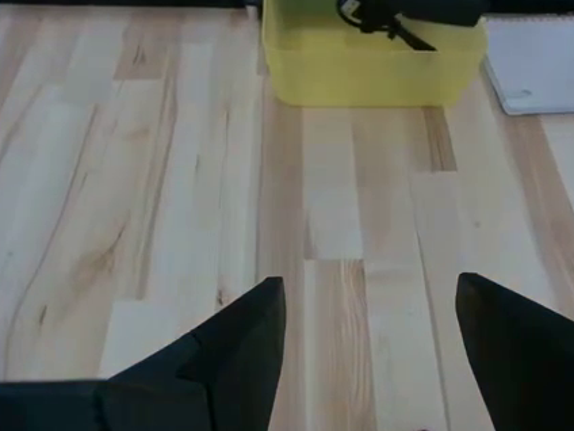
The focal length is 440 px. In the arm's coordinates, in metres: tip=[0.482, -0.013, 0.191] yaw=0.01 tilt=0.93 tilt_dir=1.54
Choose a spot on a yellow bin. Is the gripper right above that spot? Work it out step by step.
Yellow bin: pixel (367, 71)
Going straight down, the gripper lands at: (332, 419)
Gap right in the image ≈ 0.028 m
Gap up in the image ≈ 0.257 m
Image right, in the arm's axes = (cos(yaw), sin(yaw)) = (cos(0.01), sin(0.01)) = (1.000, 0.010)
Image up, in the arm's axes = (-sin(yaw), cos(yaw)) = (-0.010, 1.000)
Move = gap right × image right + gap up × image up = 0.028 × (1.000, 0.010) + 0.257 × (-0.010, 1.000) = (0.025, 0.257) m
Goal = tip + move = (0.482, -0.013) + (0.025, 0.257) = (0.507, 0.244) m
Distance to move = √(0.025² + 0.257²) = 0.258 m
Lined up (within 0.02 m)? 0.258 ≥ 0.02, so no
